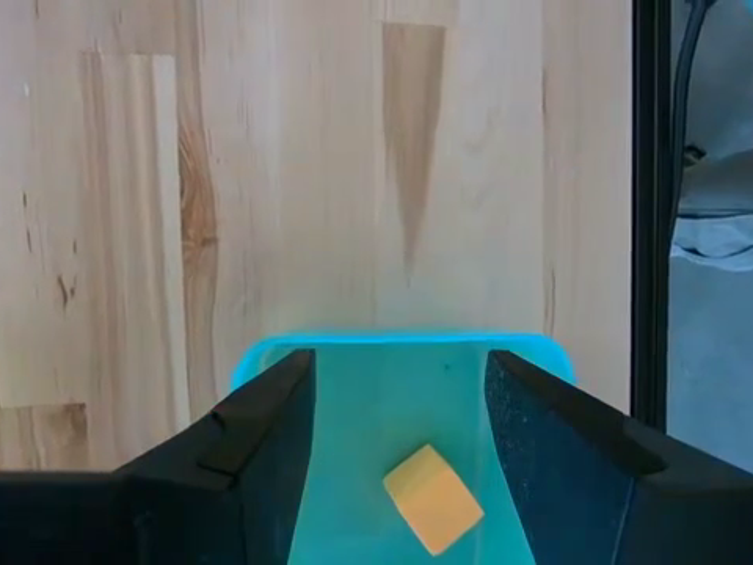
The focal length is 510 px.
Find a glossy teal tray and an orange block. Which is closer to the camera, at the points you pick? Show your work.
Glossy teal tray: pixel (399, 379), depth ~ 25.1 cm
Orange block: pixel (430, 495), depth ~ 22.7 cm
Depths: 22.7 < 25.1
Closer to the camera: orange block
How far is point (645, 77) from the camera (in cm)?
26.5
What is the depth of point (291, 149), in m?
0.235
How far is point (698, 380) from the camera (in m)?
1.089
